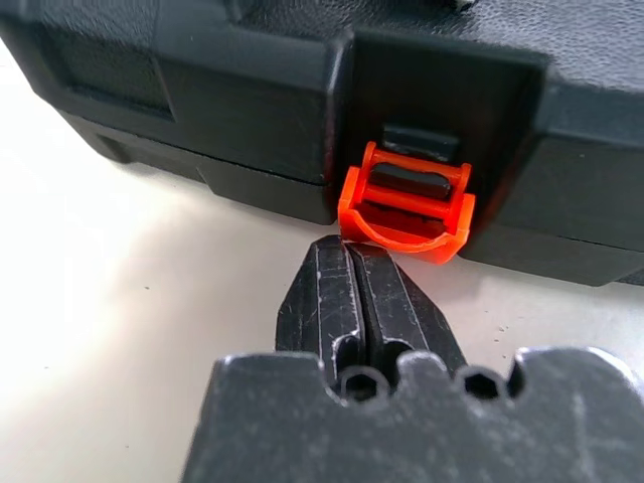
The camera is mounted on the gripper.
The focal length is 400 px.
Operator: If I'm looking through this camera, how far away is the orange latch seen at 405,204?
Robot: That's 9 centimeters.
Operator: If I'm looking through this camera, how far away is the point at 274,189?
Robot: That's 10 centimeters.
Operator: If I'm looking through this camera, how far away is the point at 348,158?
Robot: That's 10 centimeters.
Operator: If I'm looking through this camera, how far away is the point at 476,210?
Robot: That's 9 centimeters.
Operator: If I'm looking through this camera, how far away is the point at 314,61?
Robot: That's 7 centimeters.
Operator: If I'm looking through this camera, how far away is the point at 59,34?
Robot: That's 9 centimeters.
